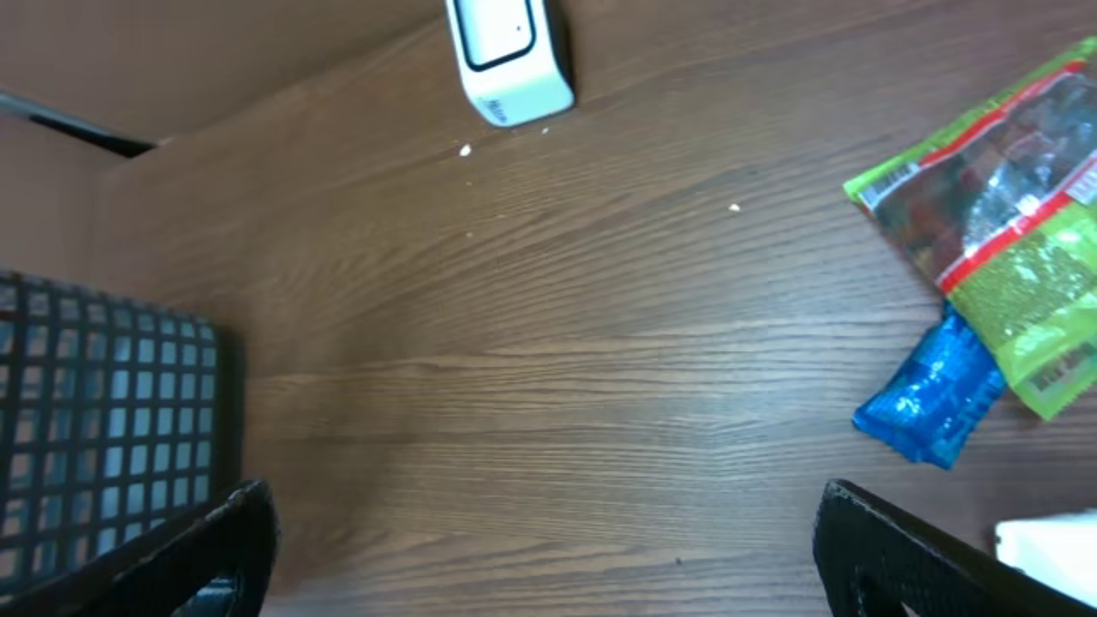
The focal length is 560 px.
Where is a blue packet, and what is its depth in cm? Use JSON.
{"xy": [923, 413], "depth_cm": 32.9}
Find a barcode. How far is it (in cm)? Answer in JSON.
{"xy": [900, 173], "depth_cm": 35.6}
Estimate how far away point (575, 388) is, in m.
0.47
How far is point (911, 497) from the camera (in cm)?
35.0
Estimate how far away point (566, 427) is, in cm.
46.7
